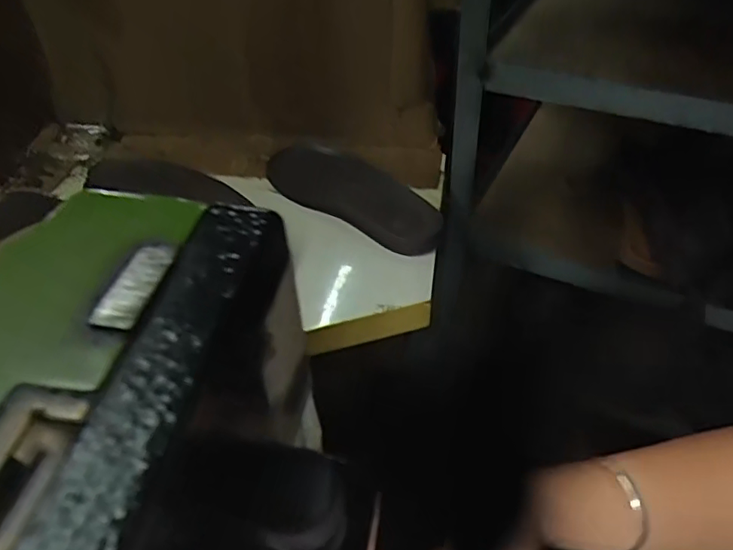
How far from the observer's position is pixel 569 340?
29.73 inches

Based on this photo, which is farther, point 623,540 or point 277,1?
point 277,1

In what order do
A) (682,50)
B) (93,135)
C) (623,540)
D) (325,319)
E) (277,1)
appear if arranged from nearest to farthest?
(623,540)
(325,319)
(277,1)
(93,135)
(682,50)

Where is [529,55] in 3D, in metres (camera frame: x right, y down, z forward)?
(0.217, -0.292, 0.778)

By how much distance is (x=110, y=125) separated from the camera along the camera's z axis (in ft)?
2.599

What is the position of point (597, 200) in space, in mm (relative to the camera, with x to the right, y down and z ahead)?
(307, -100, 780)

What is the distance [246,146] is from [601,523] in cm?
57.7

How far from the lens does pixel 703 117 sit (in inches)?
21.87

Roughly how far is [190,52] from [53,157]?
8.73 inches

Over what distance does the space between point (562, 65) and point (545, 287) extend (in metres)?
0.332

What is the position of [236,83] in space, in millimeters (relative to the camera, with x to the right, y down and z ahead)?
(-165, -244, 744)

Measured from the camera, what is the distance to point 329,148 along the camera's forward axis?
708 millimetres

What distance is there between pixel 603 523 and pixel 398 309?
254mm

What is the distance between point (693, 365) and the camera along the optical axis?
2.350 feet

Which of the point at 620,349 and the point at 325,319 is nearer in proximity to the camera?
the point at 325,319

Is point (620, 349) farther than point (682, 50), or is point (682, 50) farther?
point (682, 50)

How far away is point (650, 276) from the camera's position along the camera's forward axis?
2.251 feet

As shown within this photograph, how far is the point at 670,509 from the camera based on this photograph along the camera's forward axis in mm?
366

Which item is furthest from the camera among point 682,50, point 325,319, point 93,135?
point 682,50

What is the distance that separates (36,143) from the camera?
756 millimetres

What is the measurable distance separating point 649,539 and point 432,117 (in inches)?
20.75

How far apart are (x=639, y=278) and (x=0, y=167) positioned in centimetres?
77.5

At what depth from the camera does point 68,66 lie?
745 millimetres
